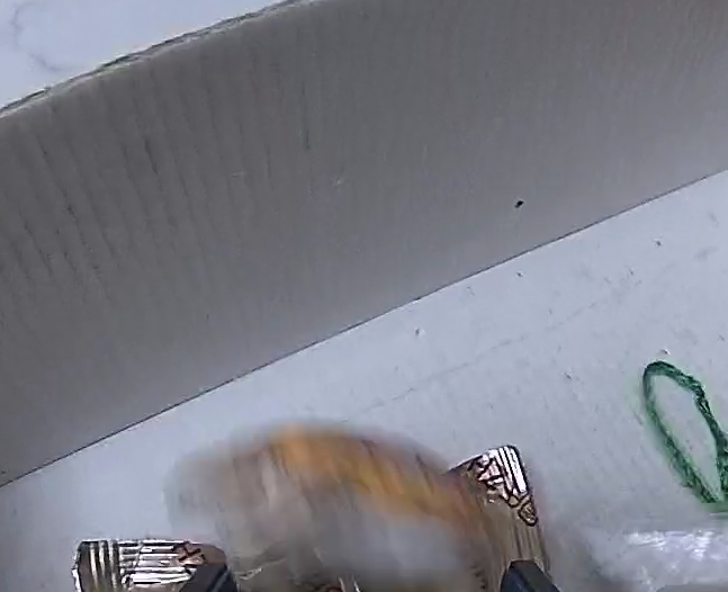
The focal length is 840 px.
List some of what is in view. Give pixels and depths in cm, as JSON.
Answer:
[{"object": "cartoon-face plush", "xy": [333, 498], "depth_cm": 13.4}]

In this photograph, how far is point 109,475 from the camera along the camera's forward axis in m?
0.203

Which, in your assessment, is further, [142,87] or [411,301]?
[411,301]

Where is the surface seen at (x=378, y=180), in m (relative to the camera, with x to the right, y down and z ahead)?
(0.003, -0.025, 0.183)

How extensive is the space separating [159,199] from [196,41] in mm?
34

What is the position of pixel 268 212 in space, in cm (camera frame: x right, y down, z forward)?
(-2.0, -1.7, 17.3)

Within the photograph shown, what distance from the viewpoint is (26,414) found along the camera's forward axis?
182 mm

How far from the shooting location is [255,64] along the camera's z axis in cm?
14.2

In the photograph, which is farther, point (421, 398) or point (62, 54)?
point (62, 54)

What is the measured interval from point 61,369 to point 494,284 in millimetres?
119

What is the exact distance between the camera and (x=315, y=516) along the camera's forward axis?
0.131m

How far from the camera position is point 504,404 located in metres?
0.216

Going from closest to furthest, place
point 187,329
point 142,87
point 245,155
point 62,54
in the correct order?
point 142,87 → point 245,155 → point 187,329 → point 62,54

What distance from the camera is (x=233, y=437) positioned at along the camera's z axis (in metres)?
0.209

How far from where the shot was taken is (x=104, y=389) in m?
0.190

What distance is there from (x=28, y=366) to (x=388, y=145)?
8.9cm

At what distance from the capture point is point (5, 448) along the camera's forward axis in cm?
18.7

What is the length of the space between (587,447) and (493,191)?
0.069m
